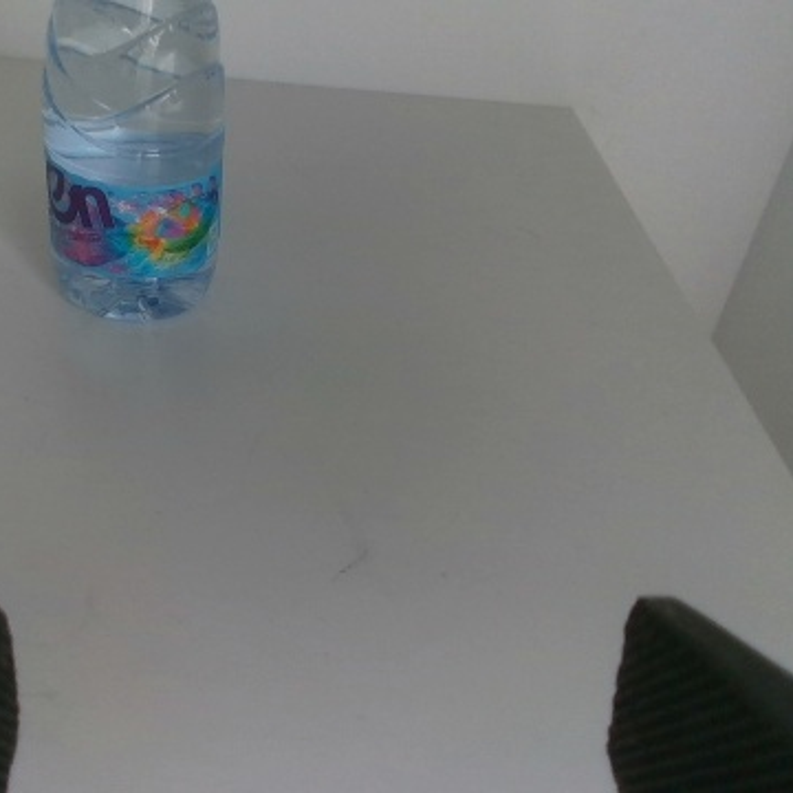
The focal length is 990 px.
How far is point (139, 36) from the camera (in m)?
0.322
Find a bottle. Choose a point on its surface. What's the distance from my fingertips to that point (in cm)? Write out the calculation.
Where the fingertips would meet: pixel (316, 669), depth ≈ 11.9 cm
Bottle: pixel (133, 75), depth ≈ 32.6 cm
Forward = object depth - fingertip depth = 32.6 - 11.9 = 20.7 cm
Right of the fingertips ≈ -4.7 cm
Down from the fingertips ≈ -13.8 cm
Total distance = √(forward² + right² + down²) = √(20.7² + (-4.7)² + (-13.8)²) = 25.3 cm
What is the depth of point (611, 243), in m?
0.478
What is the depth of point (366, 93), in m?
0.599
